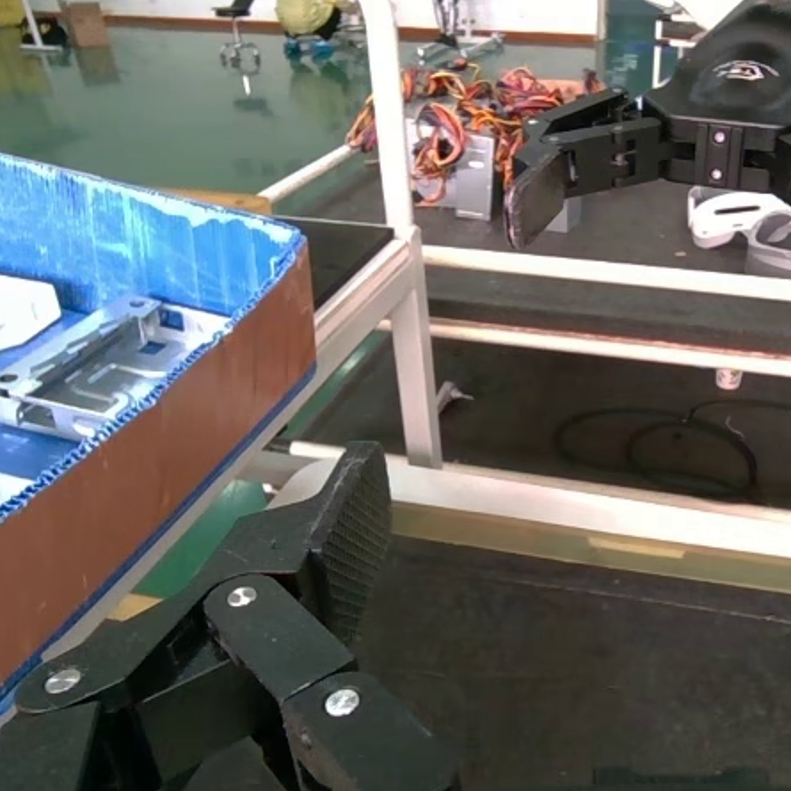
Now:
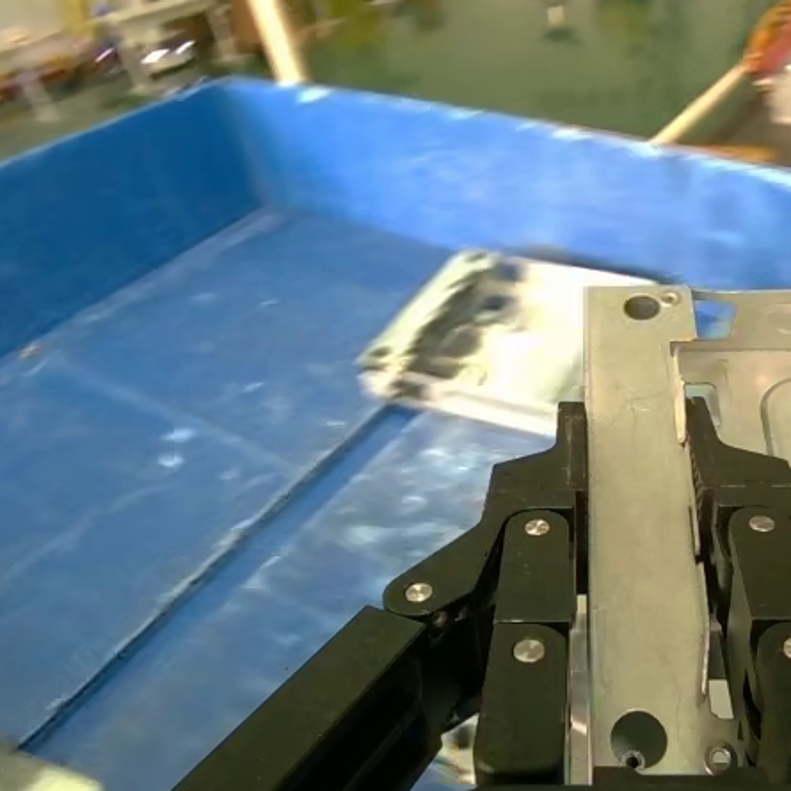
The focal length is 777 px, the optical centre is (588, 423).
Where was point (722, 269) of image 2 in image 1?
[124, 276]
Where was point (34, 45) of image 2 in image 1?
out of view
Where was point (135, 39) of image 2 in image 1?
out of view
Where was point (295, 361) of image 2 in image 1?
out of view
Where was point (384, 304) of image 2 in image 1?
out of view
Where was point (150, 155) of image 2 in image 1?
out of view
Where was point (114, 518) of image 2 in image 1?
out of view
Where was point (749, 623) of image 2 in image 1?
on the gripper
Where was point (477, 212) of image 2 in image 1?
out of view
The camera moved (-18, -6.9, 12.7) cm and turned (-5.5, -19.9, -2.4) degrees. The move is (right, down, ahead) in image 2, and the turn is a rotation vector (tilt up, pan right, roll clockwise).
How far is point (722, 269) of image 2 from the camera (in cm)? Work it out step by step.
Same point in image 1: (124, 276)
Lens distortion: small
Without the rotation = (124, 276) rotated by (5.5, 19.9, 2.4) degrees = (439, 208)
Shift in x = 439 - 722 = -283 px
Pixels from centre = 439 - 588 = -149 px
Depth = (focal length × move right - pixels from centre × move ahead) / shift = (777 × (-18) - (-149) × 12.7) / (-283) = (-13986 - (-1892.3)) / (-283) = -12093.7 / (-283) = 42.7 cm
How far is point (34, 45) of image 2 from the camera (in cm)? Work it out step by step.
Same point in image 1: out of view, so can't triangulate
Depth ≈ 340.8 cm
